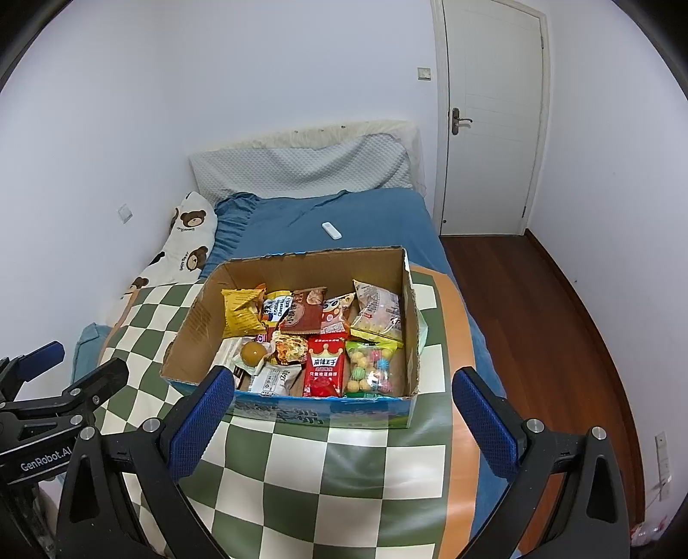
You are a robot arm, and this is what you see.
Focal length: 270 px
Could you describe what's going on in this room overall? A small bedroom with white walls has a bed with blue bedding and a closed white door. In front of the bed, an open box full of colourful packets rests on a checked surface. Black gripper arms with blue pads reach in from the edges of the view.
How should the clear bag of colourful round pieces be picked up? Grip it gently by a loose edge of the bag so the contents aren't crushed.
In this picture, how far from the camera is the round brown jelly cup @ (x=253, y=353)? Round it. Reply in plain English. The camera is separated from the round brown jelly cup @ (x=253, y=353) by 37 cm.
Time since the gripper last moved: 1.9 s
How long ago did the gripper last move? 1.9 seconds ago
is the yellow bag @ (x=241, y=309) nearer to camera compared to the green-and-white checked cloth @ (x=344, y=464) no
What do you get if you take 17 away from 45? It's 28
